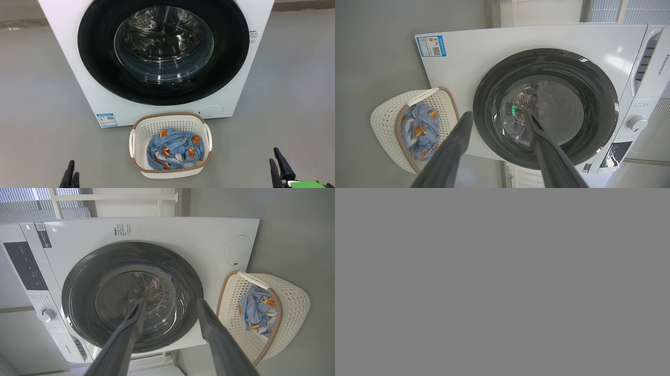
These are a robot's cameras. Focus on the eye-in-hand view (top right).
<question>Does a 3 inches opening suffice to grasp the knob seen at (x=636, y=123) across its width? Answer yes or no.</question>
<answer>Yes.</answer>
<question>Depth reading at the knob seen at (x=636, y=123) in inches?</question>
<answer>Around 14.6 inches.</answer>
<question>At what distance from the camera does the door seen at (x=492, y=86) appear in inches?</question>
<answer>Around 15.7 inches.</answer>
